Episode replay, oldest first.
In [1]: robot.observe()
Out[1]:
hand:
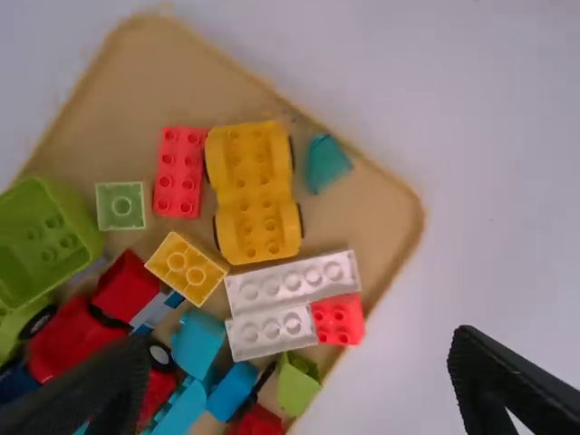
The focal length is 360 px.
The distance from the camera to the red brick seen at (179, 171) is 260 mm.
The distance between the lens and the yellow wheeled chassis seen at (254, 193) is 254 mm.
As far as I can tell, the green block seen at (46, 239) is 246 mm from the camera.
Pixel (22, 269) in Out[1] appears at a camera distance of 242 mm.
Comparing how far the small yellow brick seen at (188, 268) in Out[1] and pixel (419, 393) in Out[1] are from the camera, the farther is pixel (419, 393) in Out[1].
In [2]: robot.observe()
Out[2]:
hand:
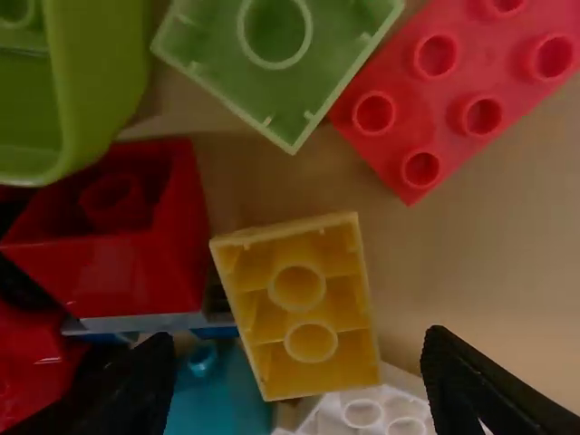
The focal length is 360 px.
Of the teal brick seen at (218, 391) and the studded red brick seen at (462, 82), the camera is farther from the teal brick.
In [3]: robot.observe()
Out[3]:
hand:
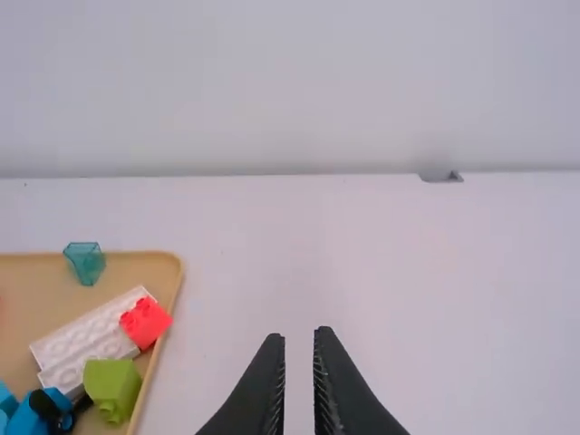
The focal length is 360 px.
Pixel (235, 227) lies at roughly 447 mm from the camera.
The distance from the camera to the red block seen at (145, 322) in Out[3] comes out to 291 mm.
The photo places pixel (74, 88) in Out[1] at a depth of 263 mm.
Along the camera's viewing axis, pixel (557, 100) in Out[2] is 88 mm out.
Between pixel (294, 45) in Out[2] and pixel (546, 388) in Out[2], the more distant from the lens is pixel (546, 388) in Out[2].
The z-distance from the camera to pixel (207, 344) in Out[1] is 248 mm.
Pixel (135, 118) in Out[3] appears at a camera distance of 528 mm.
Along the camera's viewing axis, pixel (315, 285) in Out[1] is 262 mm out.
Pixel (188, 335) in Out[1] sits 252 mm from the camera.
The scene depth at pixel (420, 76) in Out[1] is 283 mm.
